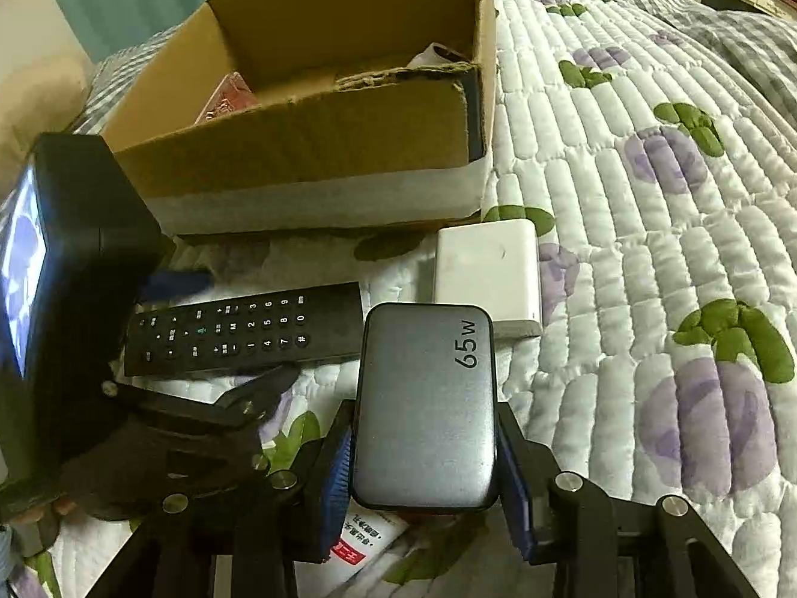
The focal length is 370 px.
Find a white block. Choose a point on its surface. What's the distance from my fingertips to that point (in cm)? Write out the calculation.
Where the fingertips would meet: pixel (428, 416), depth ≈ 12.9 cm
White block: pixel (489, 277), depth ≈ 16.5 cm
Ahead = object depth - fingertip depth = 16.5 - 12.9 = 3.6 cm
Right of the fingertips ≈ 2.8 cm
Down from the fingertips ≈ -5.3 cm
Distance = sqrt(ahead^2 + right^2 + down^2) = sqrt(3.6^2 + 2.8^2 + (-5.3)^2) = 7.0 cm
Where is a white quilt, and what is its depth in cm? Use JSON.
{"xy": [695, 270], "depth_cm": 12.1}
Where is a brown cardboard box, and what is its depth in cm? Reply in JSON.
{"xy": [318, 132], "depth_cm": 12.6}
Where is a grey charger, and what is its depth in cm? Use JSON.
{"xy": [426, 409], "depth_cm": 10.3}
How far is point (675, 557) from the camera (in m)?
0.046
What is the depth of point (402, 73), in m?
0.102
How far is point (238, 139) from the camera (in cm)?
12.6
